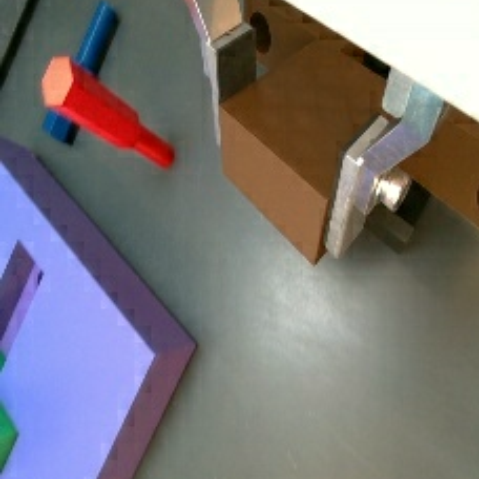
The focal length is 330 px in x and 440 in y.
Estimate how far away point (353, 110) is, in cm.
15.8
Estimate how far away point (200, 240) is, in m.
0.25
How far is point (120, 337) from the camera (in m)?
0.20
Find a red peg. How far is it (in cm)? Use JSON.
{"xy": [72, 91], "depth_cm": 17.3}
